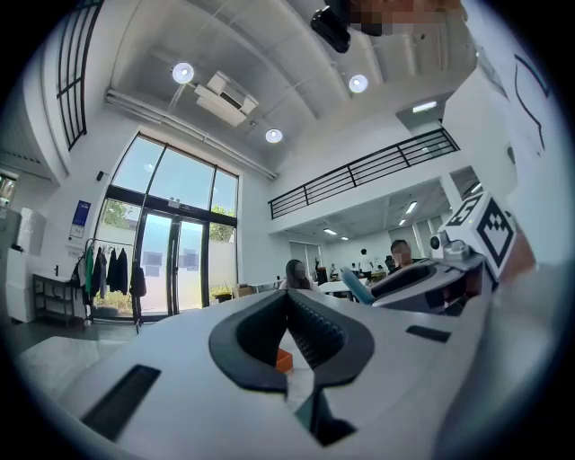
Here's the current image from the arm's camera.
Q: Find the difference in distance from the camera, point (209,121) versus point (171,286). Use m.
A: approx. 1.08 meters
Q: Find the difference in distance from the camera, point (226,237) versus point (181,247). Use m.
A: approx. 1.07 meters
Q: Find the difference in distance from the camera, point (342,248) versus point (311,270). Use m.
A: approx. 1.17 meters
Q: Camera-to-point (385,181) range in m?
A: approx. 2.83 meters
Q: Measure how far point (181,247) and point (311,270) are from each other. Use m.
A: approx. 5.72 meters
